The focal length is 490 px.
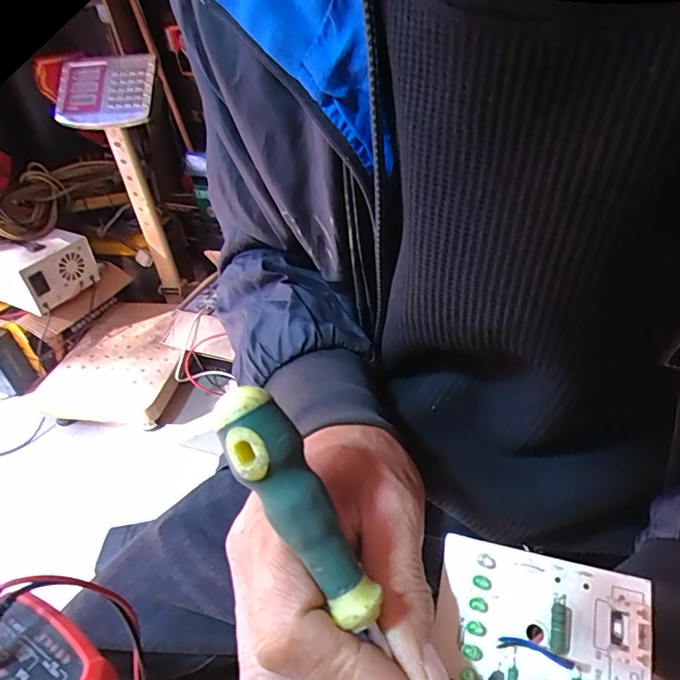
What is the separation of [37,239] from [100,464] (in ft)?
1.88

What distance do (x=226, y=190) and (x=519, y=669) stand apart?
1.021ft

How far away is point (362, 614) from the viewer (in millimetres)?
152

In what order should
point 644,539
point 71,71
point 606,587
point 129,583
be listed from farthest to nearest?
1. point 71,71
2. point 129,583
3. point 644,539
4. point 606,587

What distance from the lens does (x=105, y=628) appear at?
465 millimetres

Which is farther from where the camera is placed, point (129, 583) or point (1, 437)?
point (1, 437)

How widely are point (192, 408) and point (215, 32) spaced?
1.07 metres

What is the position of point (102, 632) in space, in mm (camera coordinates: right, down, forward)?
(-227, 279, 465)

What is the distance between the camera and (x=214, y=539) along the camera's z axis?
0.46 meters

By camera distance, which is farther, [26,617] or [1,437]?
[1,437]

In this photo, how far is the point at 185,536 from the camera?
18.43 inches

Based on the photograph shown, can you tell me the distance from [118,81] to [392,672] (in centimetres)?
127.4

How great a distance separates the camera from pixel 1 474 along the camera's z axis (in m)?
1.09

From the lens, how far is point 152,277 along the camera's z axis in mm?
1578

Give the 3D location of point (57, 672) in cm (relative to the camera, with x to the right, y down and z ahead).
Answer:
(-13.4, 15.7, 23.1)

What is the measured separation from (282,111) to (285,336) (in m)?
0.12

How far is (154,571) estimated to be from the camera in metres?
0.47

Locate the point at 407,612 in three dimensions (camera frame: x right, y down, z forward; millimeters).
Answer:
(23, 93, 166)

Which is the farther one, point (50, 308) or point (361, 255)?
point (50, 308)

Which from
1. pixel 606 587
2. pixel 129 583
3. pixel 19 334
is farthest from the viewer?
pixel 19 334

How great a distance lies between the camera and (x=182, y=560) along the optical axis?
1.514 ft

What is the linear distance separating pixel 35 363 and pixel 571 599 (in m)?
1.38

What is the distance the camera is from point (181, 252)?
1.52 m
